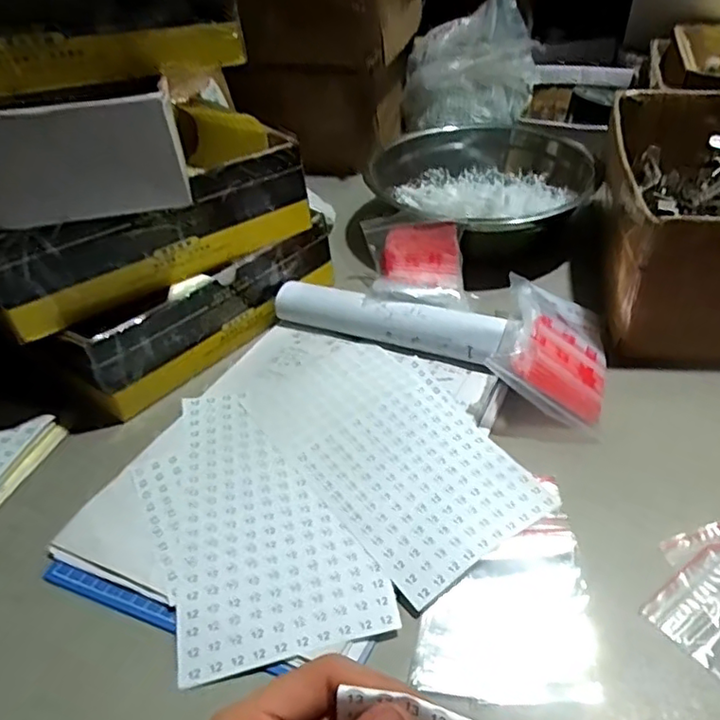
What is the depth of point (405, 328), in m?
0.508
